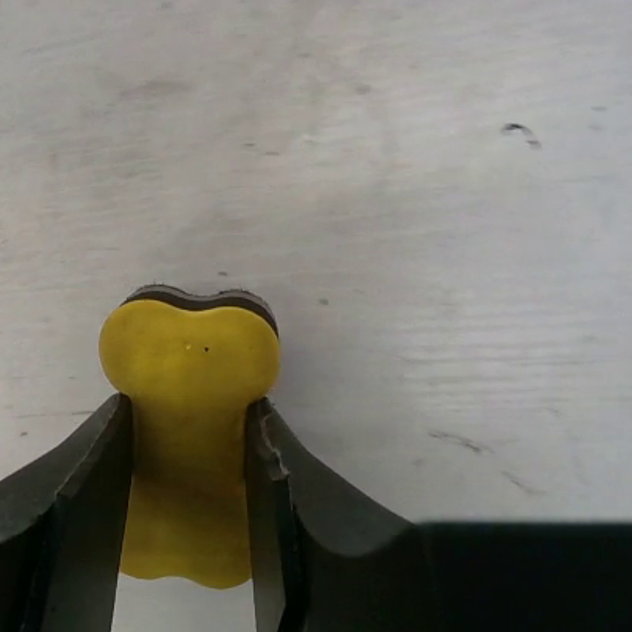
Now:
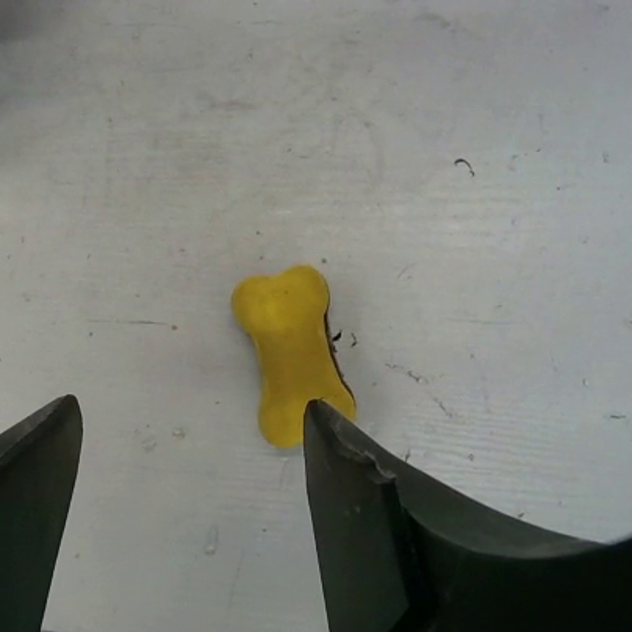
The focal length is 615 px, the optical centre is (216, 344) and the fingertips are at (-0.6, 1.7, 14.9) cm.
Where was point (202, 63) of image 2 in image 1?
[97, 28]
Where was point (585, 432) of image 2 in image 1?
out of view
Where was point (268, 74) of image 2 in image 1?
[198, 31]
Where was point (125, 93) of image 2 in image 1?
out of view
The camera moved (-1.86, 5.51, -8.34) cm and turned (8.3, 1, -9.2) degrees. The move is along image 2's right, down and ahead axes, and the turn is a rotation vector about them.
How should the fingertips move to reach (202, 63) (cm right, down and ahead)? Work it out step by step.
Same point in image 1: (97, 28)
Lens distortion: small
Corrected for the turn = (97, 28) rotated by (-8.3, -1, 9.2) degrees = (136, 118)
Shift in x = 136 - 202 = -66 px
Pixels from centre = 136 - 216 = -80 px
Depth = (focal length * move right - pixels from centre * move ahead) / shift = (615 * (-1.86) - (-80) * (-8.34)) / (-66) = (-1143.9 - 667.2) / (-66) = -1811.1 / (-66) = 27.4 cm
Right of the camera = (x - centre x) * depth / focal length = (202 - 216) * 27.4 / 615 = -0.6 cm
Down from the camera = (y - centre y) * depth / focal length = (63 - 344) * 27.4 / 615 = -12.5 cm
From the fingertips = (right, down, depth) - fingertips = (-0.6, -12.5, 27.4) - (-0.6, 1.7, 14.9) = (0.0, -14.2, 12.5) cm
Between the fingers? no
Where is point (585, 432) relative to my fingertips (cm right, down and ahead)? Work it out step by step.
Same point in image 1: out of view, so can't triangulate
Depth ≈ 24.7 cm
Right of the camera ≈ 15.0 cm
Down from the camera ≈ 3.6 cm
From the fingertips = (right, down, depth) - fingertips = (15.0, 3.6, 24.7) - (-0.6, 1.7, 14.9) = (15.6, 1.9, 9.8) cm
Between the fingers? no
